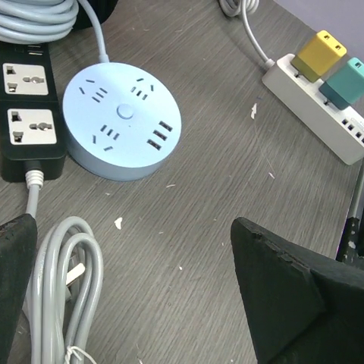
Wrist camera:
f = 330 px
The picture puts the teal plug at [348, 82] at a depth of 16 inches.
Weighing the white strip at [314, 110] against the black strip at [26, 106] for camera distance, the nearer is the black strip.
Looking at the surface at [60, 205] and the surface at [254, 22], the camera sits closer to the surface at [60, 205].
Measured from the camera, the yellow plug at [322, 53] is 16 inches away.
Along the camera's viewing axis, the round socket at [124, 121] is 11 inches out.
